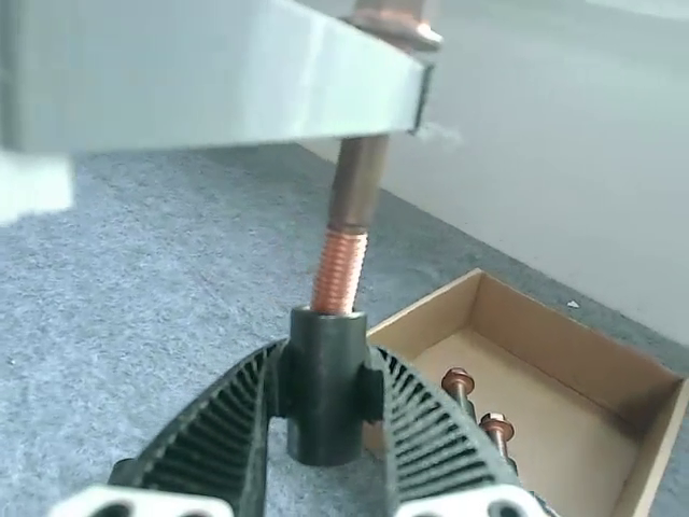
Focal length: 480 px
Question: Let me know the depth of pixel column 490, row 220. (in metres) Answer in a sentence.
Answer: Along the camera's viewing axis, pixel column 490, row 220 is 0.534 metres out.

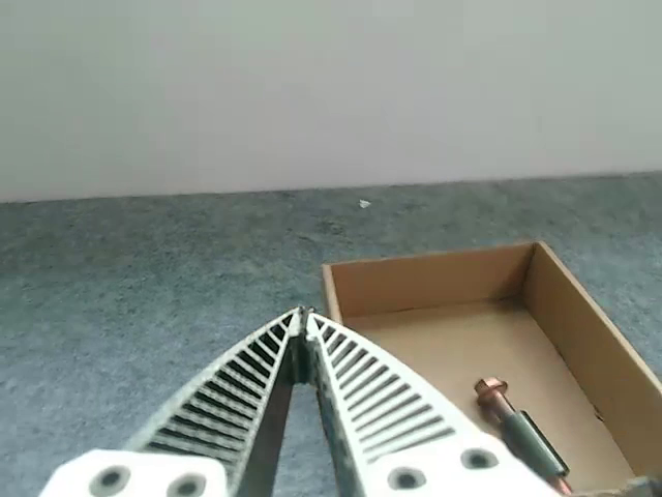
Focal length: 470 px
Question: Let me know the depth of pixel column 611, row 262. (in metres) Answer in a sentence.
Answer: Along the camera's viewing axis, pixel column 611, row 262 is 0.372 metres out.

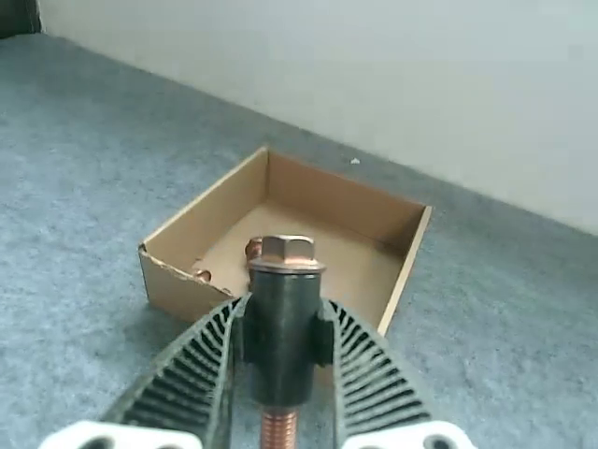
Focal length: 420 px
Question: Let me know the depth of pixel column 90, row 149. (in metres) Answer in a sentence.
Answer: Along the camera's viewing axis, pixel column 90, row 149 is 0.429 metres out.

